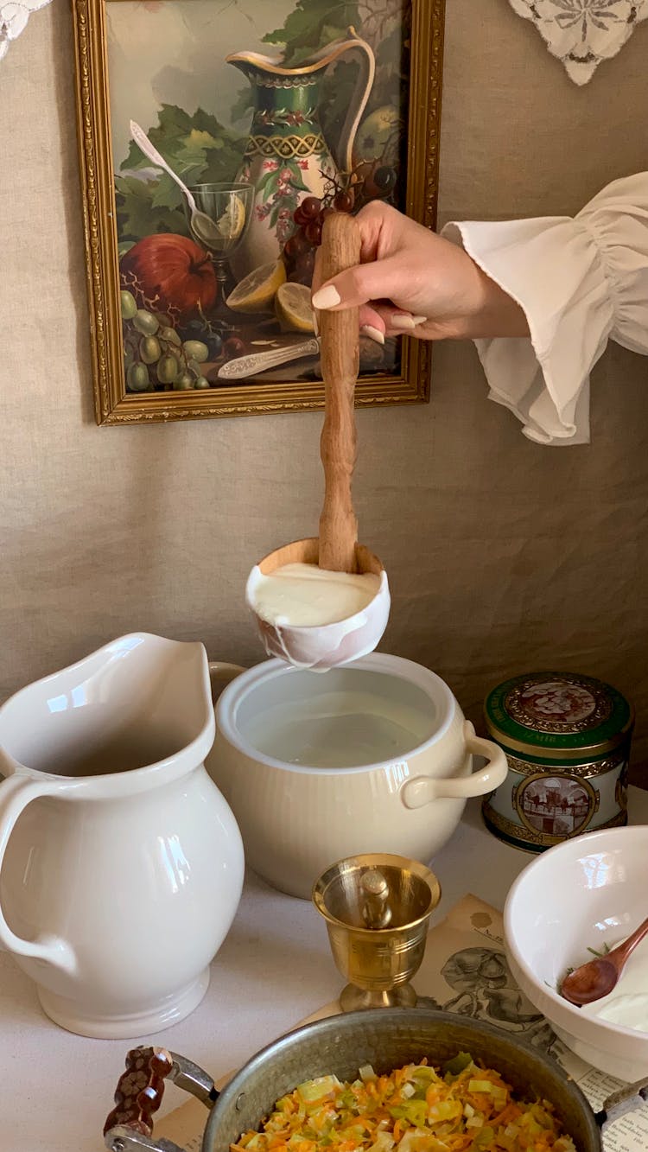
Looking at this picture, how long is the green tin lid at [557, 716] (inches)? 4.1 in.
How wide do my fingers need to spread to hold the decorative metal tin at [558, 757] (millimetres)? 96 mm, roughly.
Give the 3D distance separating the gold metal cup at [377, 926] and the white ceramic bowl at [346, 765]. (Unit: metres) About 0.151 m apart.
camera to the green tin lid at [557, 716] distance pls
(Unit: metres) It's roughly 1.230 m from the lens.
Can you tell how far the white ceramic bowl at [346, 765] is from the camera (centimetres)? Estimated at 120.2 cm.
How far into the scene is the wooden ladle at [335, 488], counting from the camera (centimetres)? 114.4 cm, roughly.
